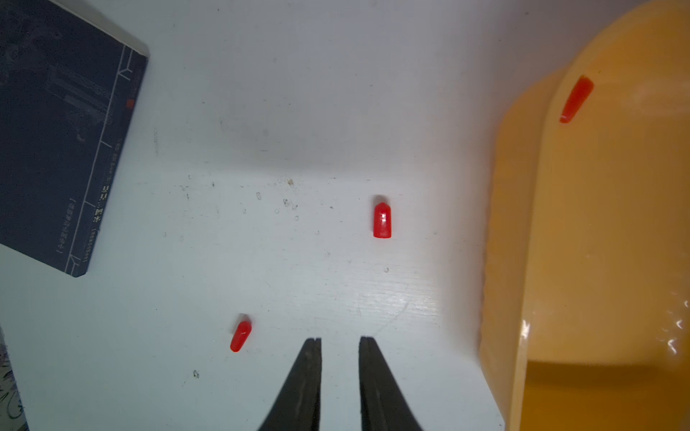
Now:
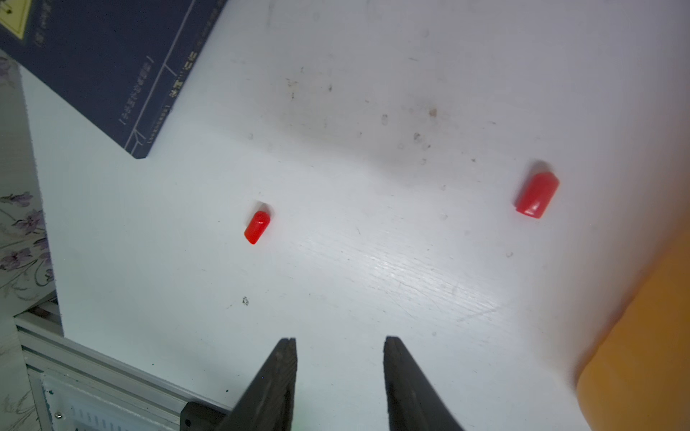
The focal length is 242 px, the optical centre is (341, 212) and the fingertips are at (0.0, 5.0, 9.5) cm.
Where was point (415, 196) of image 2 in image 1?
[301, 245]
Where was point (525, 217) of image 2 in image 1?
[382, 239]
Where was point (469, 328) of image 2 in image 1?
[383, 340]
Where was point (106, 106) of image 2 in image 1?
[44, 243]
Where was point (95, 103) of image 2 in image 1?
[34, 243]
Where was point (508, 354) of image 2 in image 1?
[422, 353]
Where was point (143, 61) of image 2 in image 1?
[68, 202]
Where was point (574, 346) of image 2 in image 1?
[467, 329]
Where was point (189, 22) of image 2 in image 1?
[97, 167]
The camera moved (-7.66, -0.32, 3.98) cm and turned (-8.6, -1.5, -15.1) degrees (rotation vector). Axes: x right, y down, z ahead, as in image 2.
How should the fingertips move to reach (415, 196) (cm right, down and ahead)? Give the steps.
In image 1: (301, 245)
Lens distortion: small
Corrected for the turn = (301, 245) rotated by (8.6, 1.5, 15.1) degrees = (305, 198)
Parallax in x = 305 - 415 = -110 px
Pixels from centre = 305 - 341 = -36 px
Depth = (focal length × move right - pixels from centre × move ahead) / parallax = (242 × (-7.66) - (-36) × 3.98) / (-110) = (-1853.72 - (-143.28)) / (-110) = -1710.44 / (-110) = 15.5 cm
Right of the camera = (x - centre x) × depth / focal length = (415 - 341) × 15.5 / 242 = 4.7 cm
Down from the camera = (y - centre y) × depth / focal length = (196 - 212) × 15.5 / 242 = -1.0 cm
Offset = (right, down, depth) - fingertips = (4.7, -1.0, 15.5) - (0.0, 5.0, 9.5) = (4.7, -6.0, 6.0) cm
Would the fingertips close on that exact spot? no
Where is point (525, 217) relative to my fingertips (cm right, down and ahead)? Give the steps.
In image 1: (382, 239)
Lens distortion: small
Corrected for the turn = (382, 239) rotated by (8.6, 1.5, 15.1) degrees = (384, 214)
Parallax in x = 384 - 525 = -141 px
Pixels from centre = 384 - 341 = 43 px
Depth = (focal length × move right - pixels from centre × move ahead) / parallax = (242 × (-7.66) - 43 × 3.98) / (-141) = (-1853.72 - 171.14) / (-141) = -2024.86 / (-141) = 14.4 cm
Right of the camera = (x - centre x) × depth / focal length = (525 - 341) × 14.4 / 242 = 10.9 cm
Down from the camera = (y - centre y) × depth / focal length = (217 - 212) × 14.4 / 242 = 0.3 cm
Offset = (right, down, depth) - fingertips = (10.9, 0.3, 14.4) - (0.0, 5.0, 9.5) = (10.9, -4.7, 4.9) cm
Would the fingertips close on that exact spot? no
